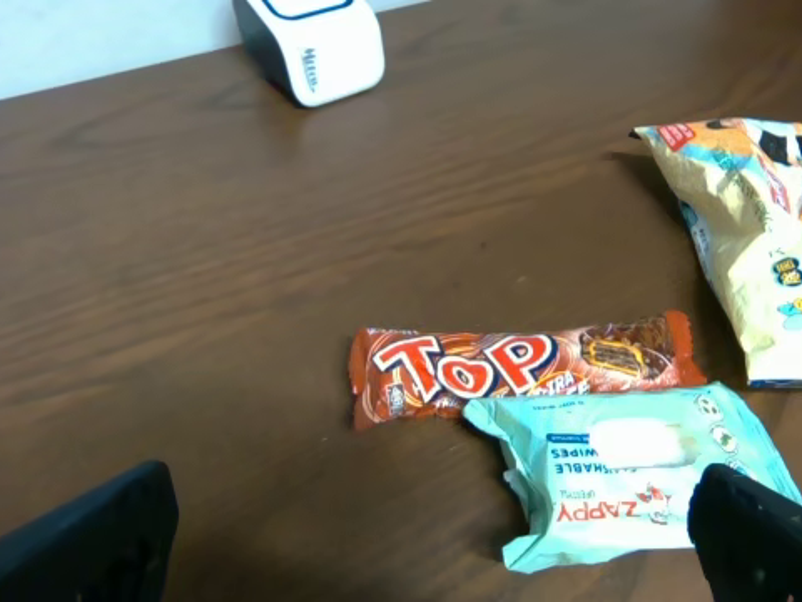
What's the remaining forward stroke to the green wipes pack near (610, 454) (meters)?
~0.092 m.

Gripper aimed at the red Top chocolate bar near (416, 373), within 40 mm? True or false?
False.

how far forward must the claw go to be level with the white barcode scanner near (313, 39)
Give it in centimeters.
~38.8 cm.

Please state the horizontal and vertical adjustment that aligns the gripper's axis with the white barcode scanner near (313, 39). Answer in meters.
Left 0.089 m and up 0.071 m.

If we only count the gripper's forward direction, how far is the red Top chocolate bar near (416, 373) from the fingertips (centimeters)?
~14.5 cm.

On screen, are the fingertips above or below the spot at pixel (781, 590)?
Above.

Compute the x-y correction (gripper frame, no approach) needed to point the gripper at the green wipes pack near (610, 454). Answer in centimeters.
Right 7.1 cm and down 7.3 cm.

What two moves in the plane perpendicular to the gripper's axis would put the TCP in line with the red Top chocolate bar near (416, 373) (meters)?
Left 0.005 m and down 0.071 m.

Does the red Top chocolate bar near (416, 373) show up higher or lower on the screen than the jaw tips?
Higher.

